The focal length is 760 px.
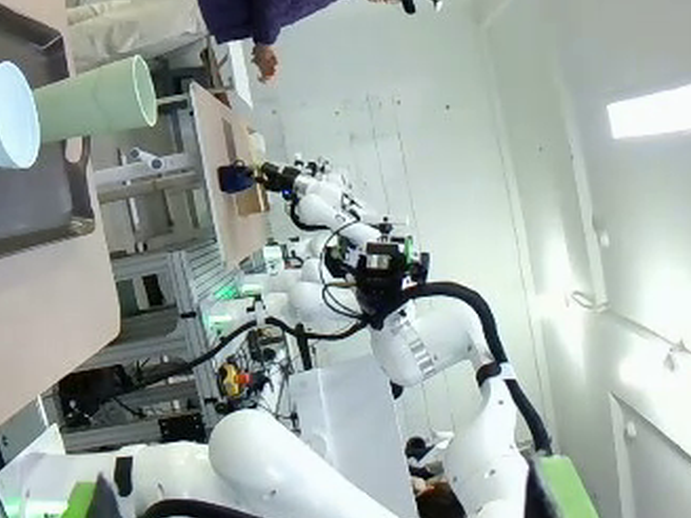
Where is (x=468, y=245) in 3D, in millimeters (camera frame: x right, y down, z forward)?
(930, -102, 5730)

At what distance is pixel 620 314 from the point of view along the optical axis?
3.905 meters

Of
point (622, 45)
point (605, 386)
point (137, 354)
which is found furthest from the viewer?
point (605, 386)

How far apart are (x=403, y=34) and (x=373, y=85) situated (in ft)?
1.465

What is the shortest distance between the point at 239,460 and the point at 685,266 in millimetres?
2664

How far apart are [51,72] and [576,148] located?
3.679 m

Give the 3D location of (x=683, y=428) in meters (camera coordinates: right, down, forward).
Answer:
(1.537, 0.786, 3.209)

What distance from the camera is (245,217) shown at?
2826 millimetres

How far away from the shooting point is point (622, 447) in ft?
13.414

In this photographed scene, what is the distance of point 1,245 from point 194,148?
5.404 feet

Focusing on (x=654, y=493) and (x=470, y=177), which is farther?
(x=470, y=177)

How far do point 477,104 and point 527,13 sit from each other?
3.286 ft

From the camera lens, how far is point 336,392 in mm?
2847

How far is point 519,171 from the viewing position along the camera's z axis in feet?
17.617

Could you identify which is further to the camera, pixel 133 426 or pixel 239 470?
pixel 133 426

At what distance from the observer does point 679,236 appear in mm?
3080

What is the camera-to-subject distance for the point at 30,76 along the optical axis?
922 mm

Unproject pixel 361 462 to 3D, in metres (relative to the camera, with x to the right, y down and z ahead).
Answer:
(0.054, 0.757, 2.780)

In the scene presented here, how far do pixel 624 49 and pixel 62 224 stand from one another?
3.036 meters

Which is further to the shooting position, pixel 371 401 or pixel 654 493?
pixel 654 493

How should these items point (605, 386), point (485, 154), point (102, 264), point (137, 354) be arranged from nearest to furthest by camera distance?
point (102, 264) < point (137, 354) < point (605, 386) < point (485, 154)

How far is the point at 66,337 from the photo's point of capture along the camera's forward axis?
91.8cm

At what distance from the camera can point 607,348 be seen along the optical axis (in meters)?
4.135
